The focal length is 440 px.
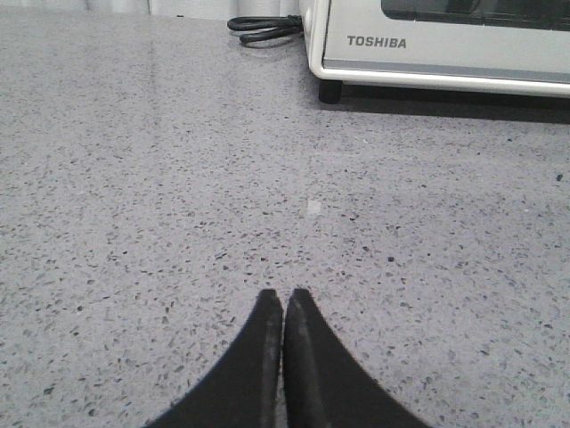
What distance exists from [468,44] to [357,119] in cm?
8.7

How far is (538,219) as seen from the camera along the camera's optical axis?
22.6 cm

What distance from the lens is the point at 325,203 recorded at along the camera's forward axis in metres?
0.232

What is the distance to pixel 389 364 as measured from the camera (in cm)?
15.6

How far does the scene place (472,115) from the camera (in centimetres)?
33.1

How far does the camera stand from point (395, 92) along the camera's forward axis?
36.3cm

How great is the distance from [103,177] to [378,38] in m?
0.198

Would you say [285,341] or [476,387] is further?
[476,387]

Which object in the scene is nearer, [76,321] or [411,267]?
[76,321]

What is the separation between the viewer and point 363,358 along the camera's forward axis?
0.158 m

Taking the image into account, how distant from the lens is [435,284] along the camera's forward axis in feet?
0.614

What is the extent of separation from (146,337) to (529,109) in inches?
12.71

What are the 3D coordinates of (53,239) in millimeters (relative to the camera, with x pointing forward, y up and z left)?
(201, -19, 105)

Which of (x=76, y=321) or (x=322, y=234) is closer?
(x=76, y=321)

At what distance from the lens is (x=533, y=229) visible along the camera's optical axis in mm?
219

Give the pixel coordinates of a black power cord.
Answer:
[262,27]

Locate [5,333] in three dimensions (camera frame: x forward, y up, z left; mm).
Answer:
(160, -49, 101)

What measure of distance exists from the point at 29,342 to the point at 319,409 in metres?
0.135
